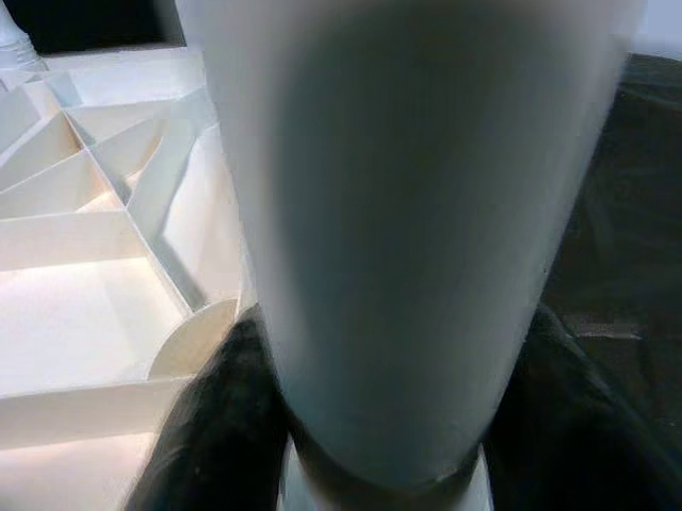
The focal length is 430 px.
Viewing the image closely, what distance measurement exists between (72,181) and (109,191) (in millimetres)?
26

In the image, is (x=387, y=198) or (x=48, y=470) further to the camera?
(x=48, y=470)

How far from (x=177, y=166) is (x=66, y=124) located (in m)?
0.14

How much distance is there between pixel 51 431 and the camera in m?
0.15

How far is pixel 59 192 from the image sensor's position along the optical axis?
0.917 feet

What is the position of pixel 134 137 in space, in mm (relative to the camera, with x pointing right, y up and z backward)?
(-160, 87, -331)

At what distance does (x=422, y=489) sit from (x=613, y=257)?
207mm

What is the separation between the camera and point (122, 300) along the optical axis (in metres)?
0.21

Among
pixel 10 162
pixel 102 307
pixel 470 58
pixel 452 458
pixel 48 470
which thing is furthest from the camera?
pixel 10 162

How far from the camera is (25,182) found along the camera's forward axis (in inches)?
11.15

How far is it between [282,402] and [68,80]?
0.46m

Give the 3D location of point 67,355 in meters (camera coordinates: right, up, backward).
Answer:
(-0.119, -0.046, -0.186)

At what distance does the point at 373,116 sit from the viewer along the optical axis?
0.04 meters

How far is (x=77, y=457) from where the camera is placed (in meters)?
0.15

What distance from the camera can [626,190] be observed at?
0.27 meters

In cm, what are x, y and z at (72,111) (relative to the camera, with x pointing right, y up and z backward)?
(-23.8, 12.3, -37.7)

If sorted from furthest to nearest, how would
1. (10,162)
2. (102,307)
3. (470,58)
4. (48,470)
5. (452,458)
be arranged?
(10,162) → (102,307) → (48,470) → (452,458) → (470,58)

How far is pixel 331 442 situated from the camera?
60 mm

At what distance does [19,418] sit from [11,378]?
30mm

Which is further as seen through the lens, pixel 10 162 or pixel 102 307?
pixel 10 162

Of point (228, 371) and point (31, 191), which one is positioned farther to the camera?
point (31, 191)

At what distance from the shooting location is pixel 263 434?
0.198 feet
